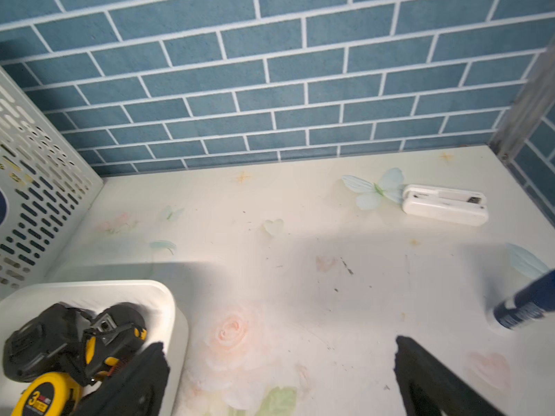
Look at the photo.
> Is the breadth of the white oblong case smaller than 3 cm?
no
> Compare the white oblong case with the dark blue tube: which one is closer to the camera?
the dark blue tube
